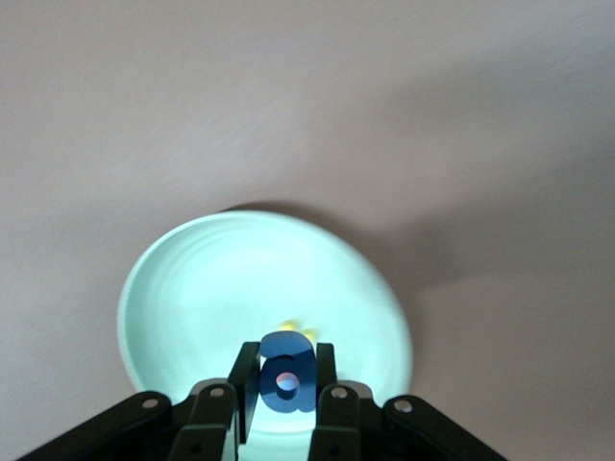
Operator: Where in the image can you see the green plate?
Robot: [192, 288]
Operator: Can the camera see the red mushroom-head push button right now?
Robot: no
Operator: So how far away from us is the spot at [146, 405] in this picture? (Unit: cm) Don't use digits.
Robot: eleven centimetres
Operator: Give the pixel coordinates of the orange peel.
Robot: not in frame
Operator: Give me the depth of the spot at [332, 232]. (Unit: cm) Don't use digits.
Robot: twenty-four centimetres
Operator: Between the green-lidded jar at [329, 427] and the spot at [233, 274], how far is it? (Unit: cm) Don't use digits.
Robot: can't see any green-lidded jar
